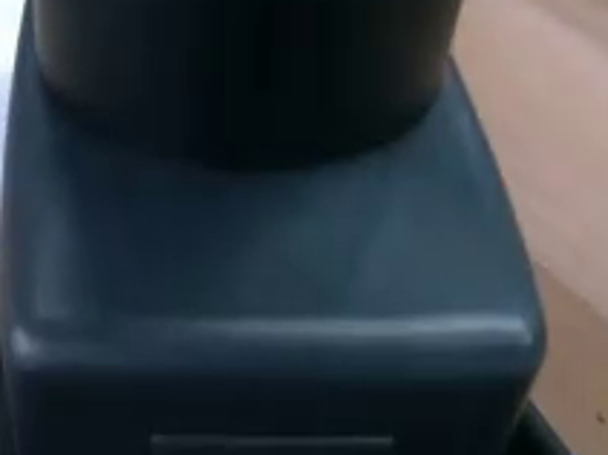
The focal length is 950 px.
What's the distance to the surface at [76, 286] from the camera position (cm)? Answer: 6.0 cm
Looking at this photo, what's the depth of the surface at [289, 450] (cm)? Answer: 6.5 cm
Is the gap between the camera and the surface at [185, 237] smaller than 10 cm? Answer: Yes
